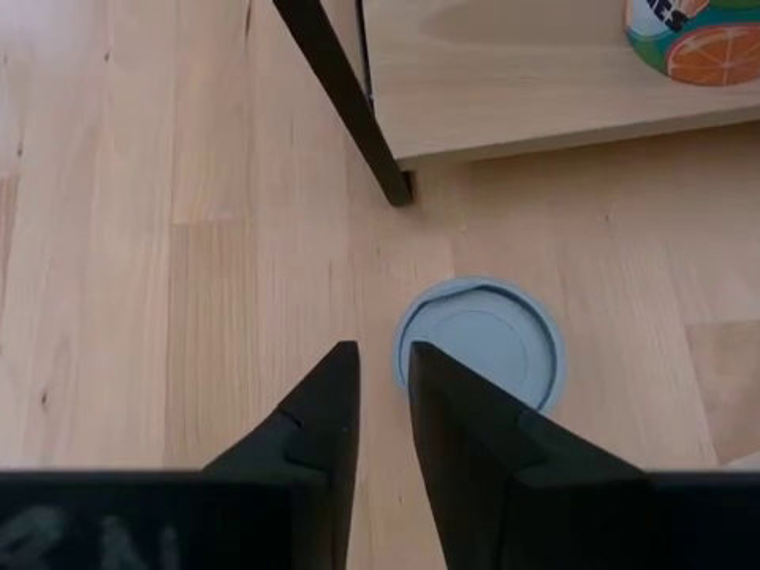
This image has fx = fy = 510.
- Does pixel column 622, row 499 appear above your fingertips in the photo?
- no
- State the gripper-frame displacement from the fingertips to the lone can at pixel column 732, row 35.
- right 126 millimeters; up 76 millimeters; forward 99 millimeters
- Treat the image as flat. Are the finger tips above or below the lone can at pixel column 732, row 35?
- below
